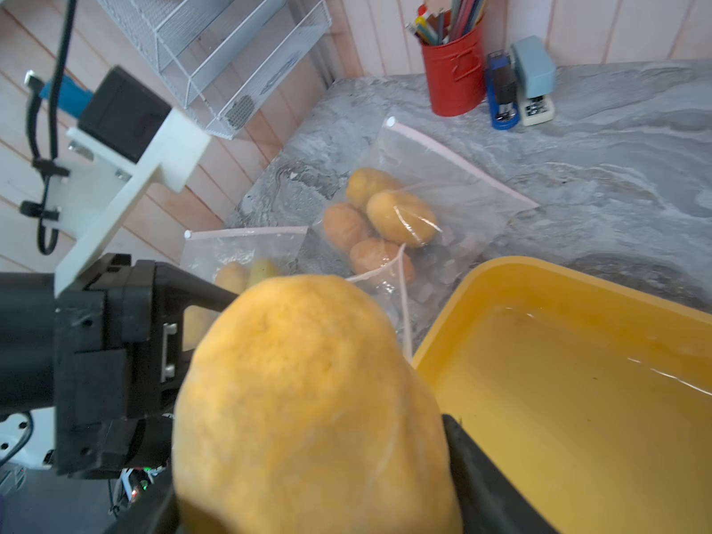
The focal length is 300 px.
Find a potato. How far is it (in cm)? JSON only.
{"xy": [400, 216], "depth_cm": 37.6}
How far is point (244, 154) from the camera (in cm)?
73.9
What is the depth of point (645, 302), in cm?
23.4
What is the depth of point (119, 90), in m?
0.13
